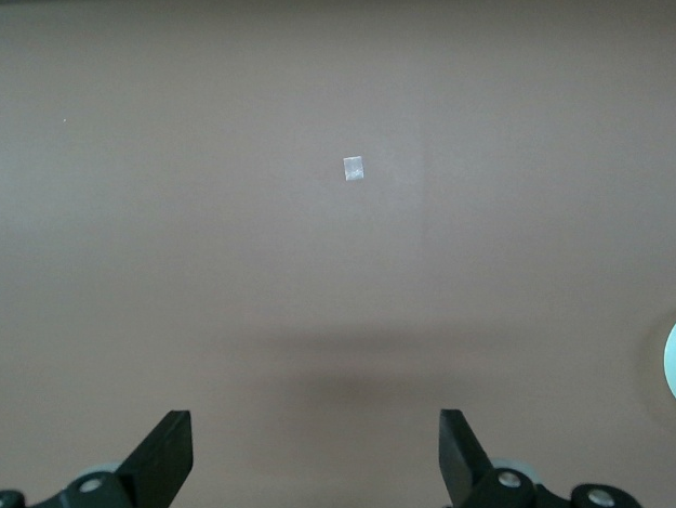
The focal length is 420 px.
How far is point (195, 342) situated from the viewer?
1.937 ft

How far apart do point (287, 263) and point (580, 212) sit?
387 mm

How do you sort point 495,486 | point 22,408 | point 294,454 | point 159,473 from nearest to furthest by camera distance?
point 495,486 → point 159,473 → point 294,454 → point 22,408

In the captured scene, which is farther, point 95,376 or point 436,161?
point 95,376

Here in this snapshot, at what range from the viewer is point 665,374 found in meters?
0.528

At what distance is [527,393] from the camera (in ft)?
1.793

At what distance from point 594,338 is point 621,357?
0.043 meters

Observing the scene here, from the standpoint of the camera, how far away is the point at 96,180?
59.6 centimetres

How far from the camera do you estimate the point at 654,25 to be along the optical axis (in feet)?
1.683

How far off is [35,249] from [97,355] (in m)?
0.180

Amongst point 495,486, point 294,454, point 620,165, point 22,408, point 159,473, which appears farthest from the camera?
point 22,408

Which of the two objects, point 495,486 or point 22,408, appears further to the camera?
point 22,408

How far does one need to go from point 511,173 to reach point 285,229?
1.000 feet

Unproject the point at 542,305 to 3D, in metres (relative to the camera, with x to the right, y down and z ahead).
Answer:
(0.266, 0.068, 0.540)

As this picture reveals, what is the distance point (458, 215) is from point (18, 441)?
2.367 ft

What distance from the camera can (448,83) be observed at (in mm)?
541

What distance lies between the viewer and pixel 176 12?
0.575 metres

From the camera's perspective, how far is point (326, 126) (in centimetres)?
56.0

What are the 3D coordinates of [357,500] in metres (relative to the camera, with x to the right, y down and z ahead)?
(0.027, 0.344, 0.575)

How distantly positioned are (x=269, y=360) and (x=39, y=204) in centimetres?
40.3

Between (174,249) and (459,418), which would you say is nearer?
(459,418)

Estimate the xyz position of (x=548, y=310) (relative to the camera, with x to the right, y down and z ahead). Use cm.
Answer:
(27.5, 7.3, 54.0)

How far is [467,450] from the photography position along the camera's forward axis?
11.8 centimetres
